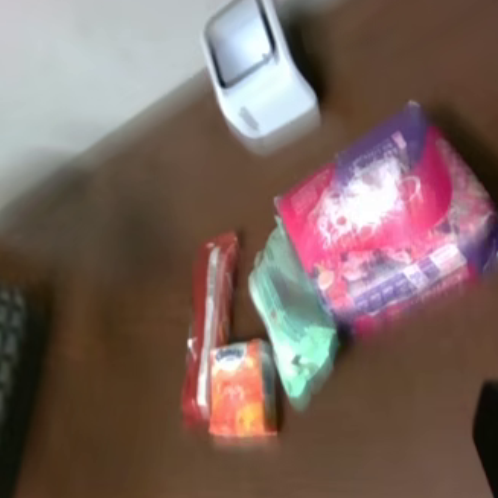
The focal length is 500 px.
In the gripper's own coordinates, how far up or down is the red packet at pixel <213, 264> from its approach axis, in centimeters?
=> 14 cm down
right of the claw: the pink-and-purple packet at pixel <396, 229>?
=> yes
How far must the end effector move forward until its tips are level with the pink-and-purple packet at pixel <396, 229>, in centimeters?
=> 22 cm
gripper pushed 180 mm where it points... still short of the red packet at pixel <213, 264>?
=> yes
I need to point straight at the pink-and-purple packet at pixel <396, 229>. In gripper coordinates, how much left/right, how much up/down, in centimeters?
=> 12 cm to the right and 5 cm down
